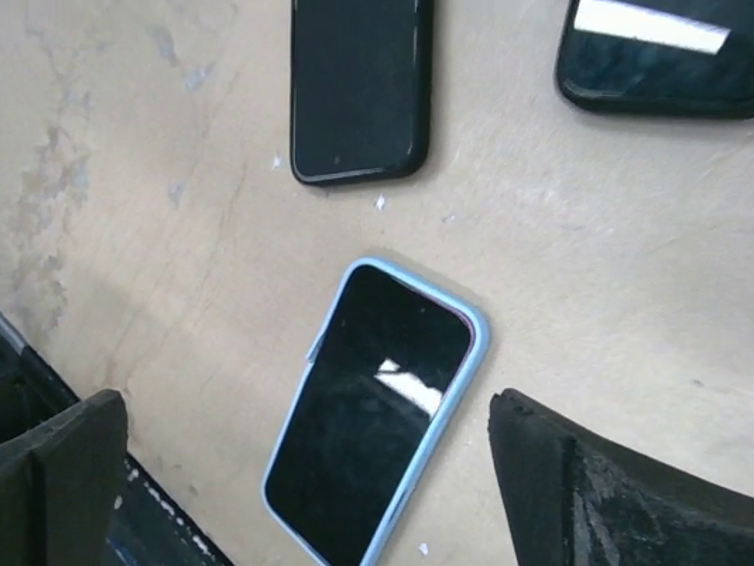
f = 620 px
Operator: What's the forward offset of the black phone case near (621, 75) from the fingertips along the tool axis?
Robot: Roughly 12.3 cm.
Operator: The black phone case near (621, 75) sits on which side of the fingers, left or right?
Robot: Right.
